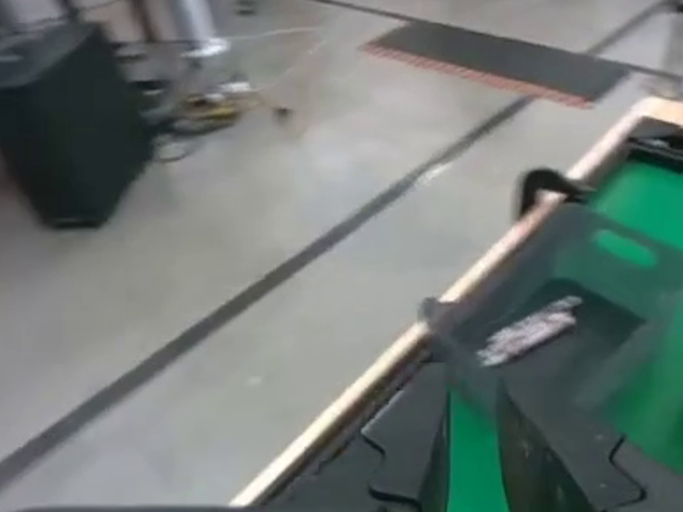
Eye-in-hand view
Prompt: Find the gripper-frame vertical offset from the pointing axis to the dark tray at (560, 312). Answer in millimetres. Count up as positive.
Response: -138

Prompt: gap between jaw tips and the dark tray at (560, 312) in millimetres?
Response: 420

